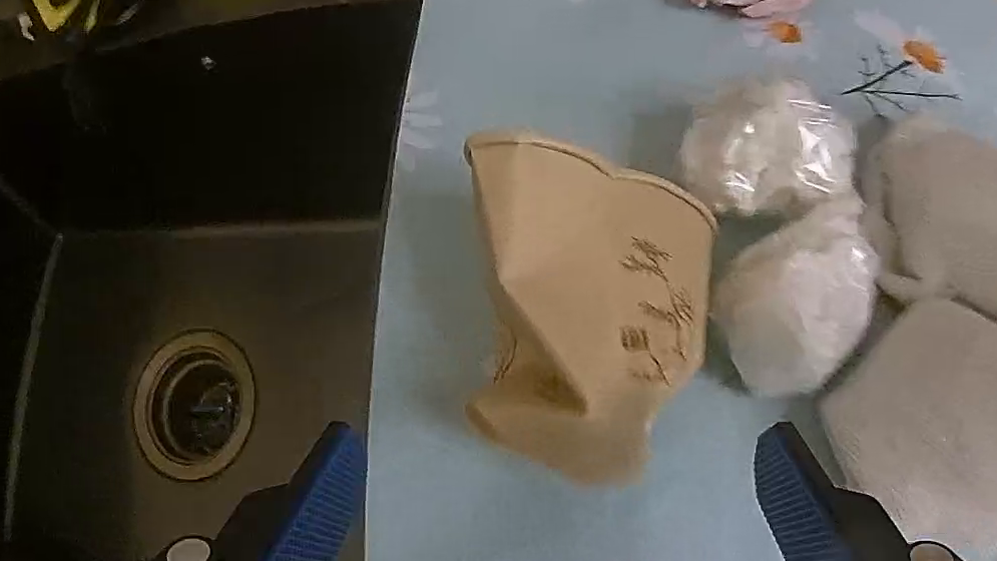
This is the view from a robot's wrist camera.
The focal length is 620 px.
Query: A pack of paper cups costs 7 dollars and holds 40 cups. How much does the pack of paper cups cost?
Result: The pack costs 7 dollars.
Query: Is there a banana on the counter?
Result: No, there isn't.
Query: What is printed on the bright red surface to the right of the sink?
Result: The surface is light blue, not bright red, and it has flowers printed on it.
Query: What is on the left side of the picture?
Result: It is a dark sink with a round drain.
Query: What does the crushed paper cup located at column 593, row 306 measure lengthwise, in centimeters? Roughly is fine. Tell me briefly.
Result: Around 8 centimetres, longest side.
